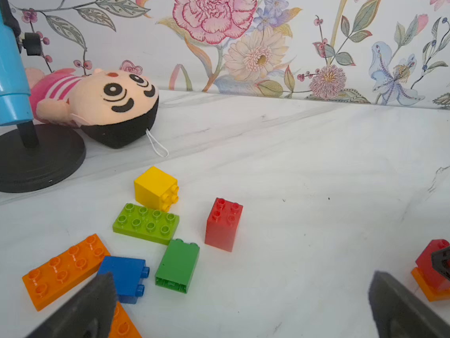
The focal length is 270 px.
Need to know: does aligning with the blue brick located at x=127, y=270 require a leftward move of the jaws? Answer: yes
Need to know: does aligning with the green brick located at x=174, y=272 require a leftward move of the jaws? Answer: yes
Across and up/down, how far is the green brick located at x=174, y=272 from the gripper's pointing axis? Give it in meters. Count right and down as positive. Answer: -0.064, 0.127
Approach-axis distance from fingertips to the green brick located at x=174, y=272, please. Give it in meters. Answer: 0.106
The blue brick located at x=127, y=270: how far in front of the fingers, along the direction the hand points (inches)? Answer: 4.0
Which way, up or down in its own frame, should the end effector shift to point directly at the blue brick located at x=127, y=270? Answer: down
